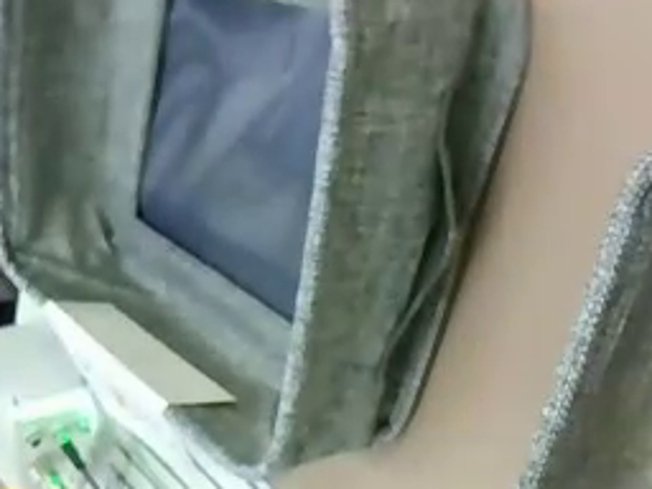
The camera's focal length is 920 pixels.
Camera-to-point at x=454, y=360 range (m)? Round it. roughly 0.41 m
How far is the point at x=454, y=360 located from the point at x=362, y=210 (m)? Round it. roughly 0.10 m
i need the depth for the point at x=253, y=136
Give it in m. Round it. roughly 0.50 m
How far would I have to move to get from the point at x=87, y=454 to the point at x=263, y=373 in a straight line (m)? Round it. roughly 0.52 m
I'm wondering how far the point at x=368, y=19 is from the point at x=518, y=29. Give it in m. Round it. roughly 0.08 m
Say the depth of the point at x=518, y=29. Give it in m. Round it. roughly 0.37 m
